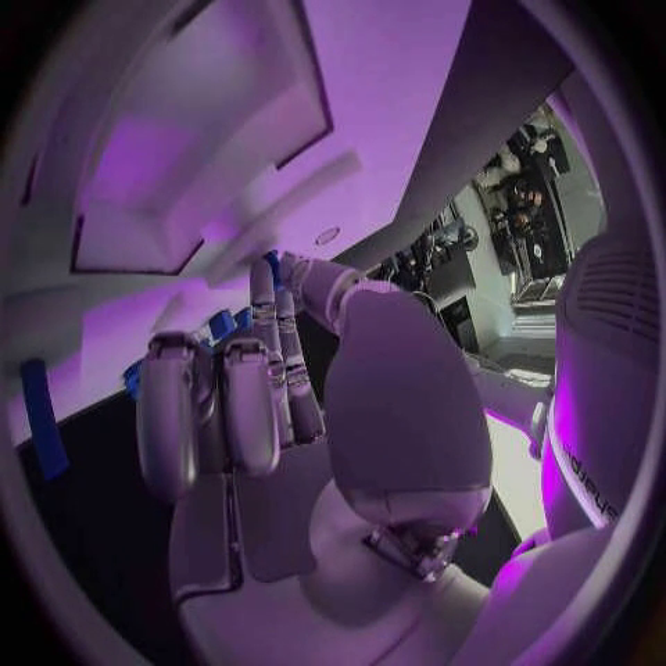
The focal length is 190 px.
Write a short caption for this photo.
A robot hand seen from its wrist under purple light
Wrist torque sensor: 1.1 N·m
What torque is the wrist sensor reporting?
The wrist sensor is reporting 1.1 N·m.
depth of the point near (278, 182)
Somewhere near 7 cm.
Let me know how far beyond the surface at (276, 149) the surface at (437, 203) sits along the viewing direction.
By about 21 cm.
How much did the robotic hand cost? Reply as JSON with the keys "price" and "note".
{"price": null, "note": "The photo can't show what the hand cost."}
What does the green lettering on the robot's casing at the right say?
The lettering is dark, not green; it seems to read "sharpa".
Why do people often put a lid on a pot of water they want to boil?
A lid keeps heat and steam in, so the water boils sooner.
